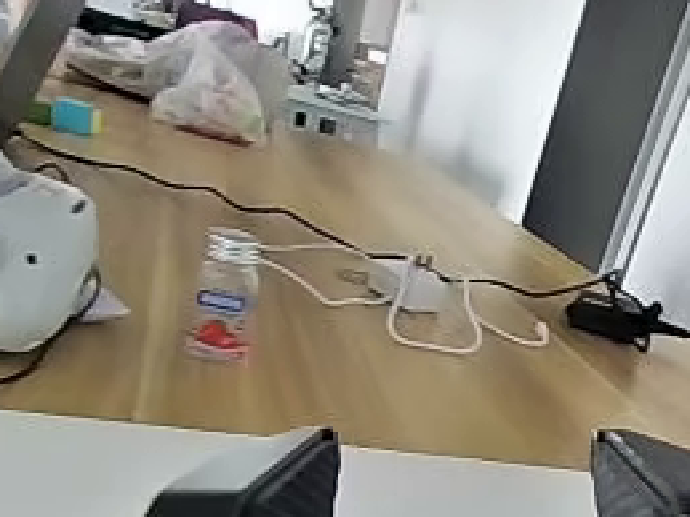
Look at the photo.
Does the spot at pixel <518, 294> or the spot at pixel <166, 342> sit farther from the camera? spot at pixel <518, 294>
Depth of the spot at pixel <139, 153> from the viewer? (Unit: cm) 111.7
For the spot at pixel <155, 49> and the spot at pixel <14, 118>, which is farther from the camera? spot at pixel <155, 49>
